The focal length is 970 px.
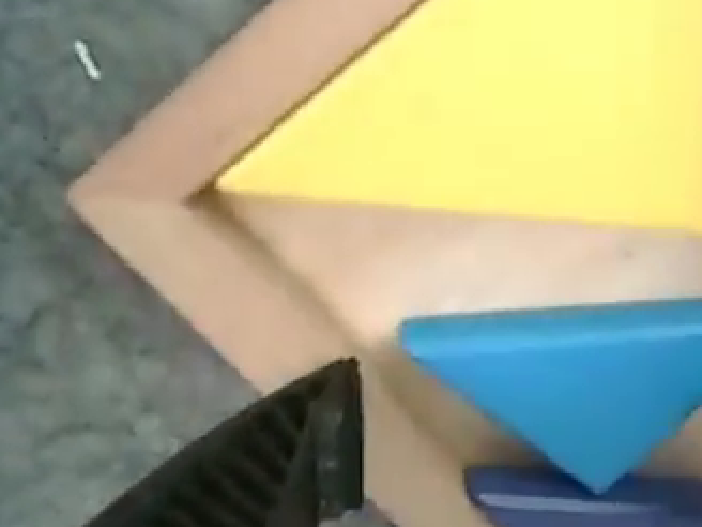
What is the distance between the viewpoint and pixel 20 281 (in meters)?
0.129

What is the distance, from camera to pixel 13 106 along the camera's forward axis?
118 mm

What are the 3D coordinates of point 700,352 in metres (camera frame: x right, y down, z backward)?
(0.044, 0.011, -0.121)

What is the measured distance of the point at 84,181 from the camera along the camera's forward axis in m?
0.113

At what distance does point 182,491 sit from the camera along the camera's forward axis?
100 mm

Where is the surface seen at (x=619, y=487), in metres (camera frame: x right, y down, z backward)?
(0.037, 0.031, -0.134)

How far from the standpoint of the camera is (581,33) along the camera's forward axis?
103 millimetres

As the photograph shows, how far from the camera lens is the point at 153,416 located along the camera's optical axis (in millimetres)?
137

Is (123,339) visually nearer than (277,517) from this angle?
No

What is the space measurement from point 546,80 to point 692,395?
47 mm

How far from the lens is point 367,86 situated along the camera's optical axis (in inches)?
4.20

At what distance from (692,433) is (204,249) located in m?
0.072

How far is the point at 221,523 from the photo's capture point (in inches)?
3.84

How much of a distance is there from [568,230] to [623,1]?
3.1 cm

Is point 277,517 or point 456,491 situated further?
point 456,491

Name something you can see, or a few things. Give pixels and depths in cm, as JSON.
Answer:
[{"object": "light blue triangle", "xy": [591, 356], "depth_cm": 12.2}, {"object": "large yellow triangle", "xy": [647, 41], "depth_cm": 10.3}, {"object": "square wooden tray", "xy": [131, 211], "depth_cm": 11.5}]

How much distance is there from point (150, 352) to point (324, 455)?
0.033 metres
